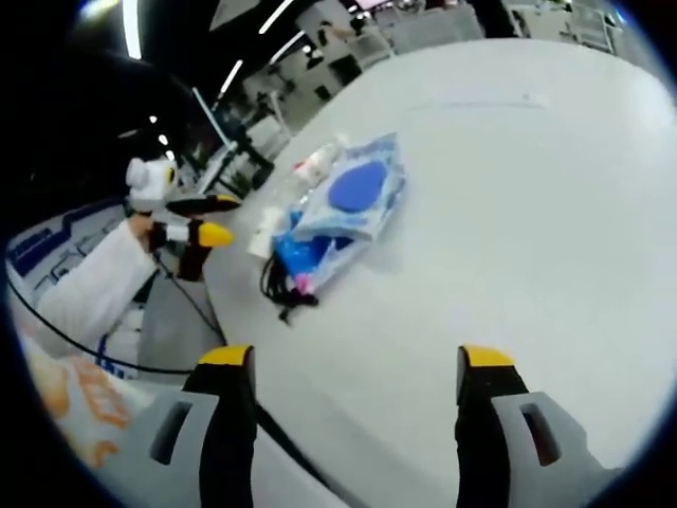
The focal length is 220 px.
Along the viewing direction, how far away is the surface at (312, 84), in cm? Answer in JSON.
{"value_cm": 357.5}
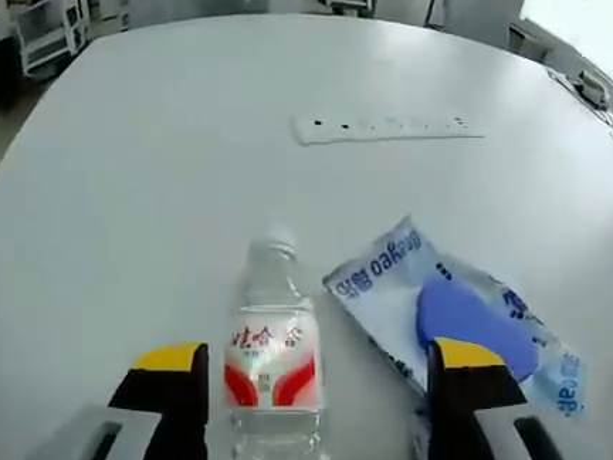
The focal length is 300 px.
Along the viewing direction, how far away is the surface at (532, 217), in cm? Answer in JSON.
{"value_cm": 29.0}
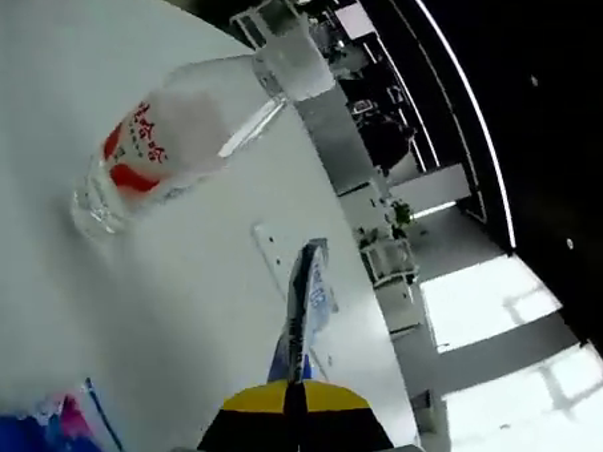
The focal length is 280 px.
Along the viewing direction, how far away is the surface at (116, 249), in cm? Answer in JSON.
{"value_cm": 17.1}
